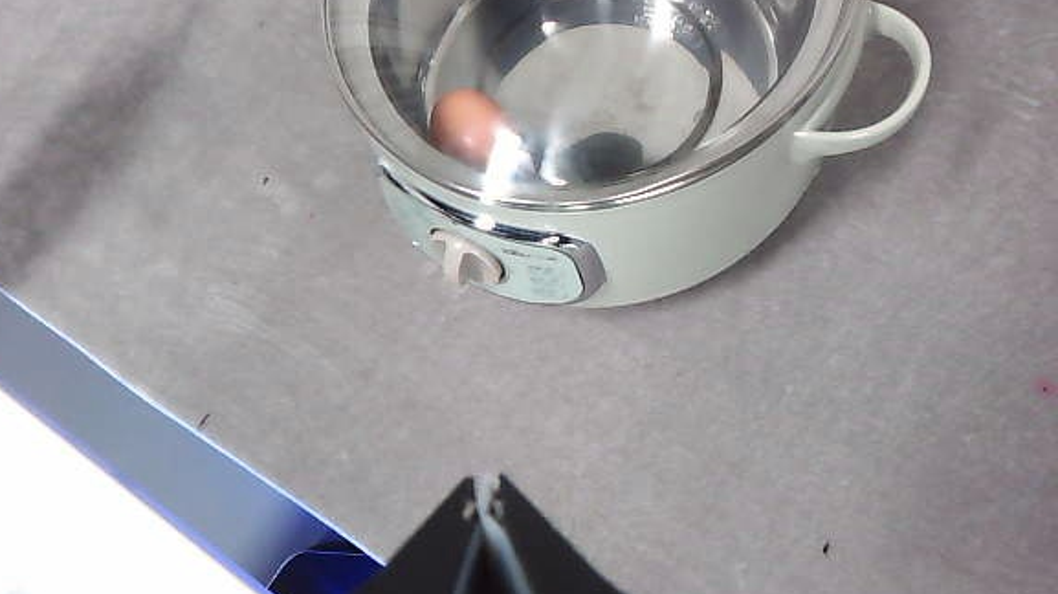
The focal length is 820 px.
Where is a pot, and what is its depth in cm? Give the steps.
Location: (673, 231)
Edge pixels: (347, 105), (919, 105)
Apparent size = 919 − 347 = 572 px
Physical size ≈ 24.2 cm
Depth = focal length × physical size / apparent size = 820 × 24.2 / 572 = 34.7 cm
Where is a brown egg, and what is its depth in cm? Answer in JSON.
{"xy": [468, 121], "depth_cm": 46.4}
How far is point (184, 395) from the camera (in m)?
0.50
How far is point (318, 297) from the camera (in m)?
0.50
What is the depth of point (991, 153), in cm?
44.9
